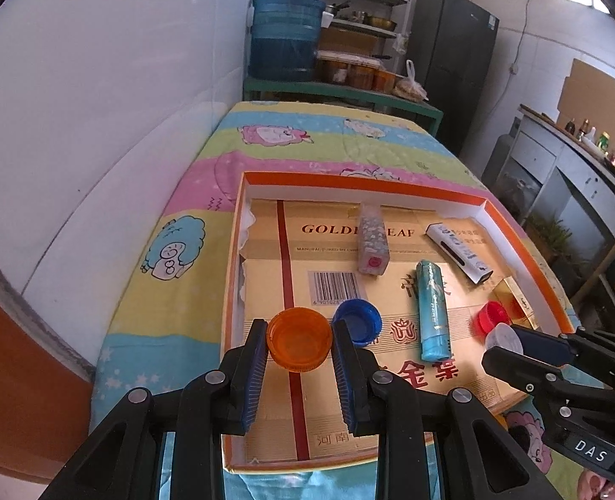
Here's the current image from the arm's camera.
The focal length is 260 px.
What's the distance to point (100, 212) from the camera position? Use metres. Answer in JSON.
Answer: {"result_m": 0.133}
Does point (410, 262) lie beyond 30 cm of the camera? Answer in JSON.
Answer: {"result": false}
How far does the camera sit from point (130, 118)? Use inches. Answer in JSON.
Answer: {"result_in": 6.1}
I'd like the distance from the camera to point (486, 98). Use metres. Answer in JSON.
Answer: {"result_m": 1.618}
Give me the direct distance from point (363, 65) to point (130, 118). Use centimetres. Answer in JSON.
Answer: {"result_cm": 99.4}
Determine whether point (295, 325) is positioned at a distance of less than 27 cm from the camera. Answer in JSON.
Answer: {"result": true}
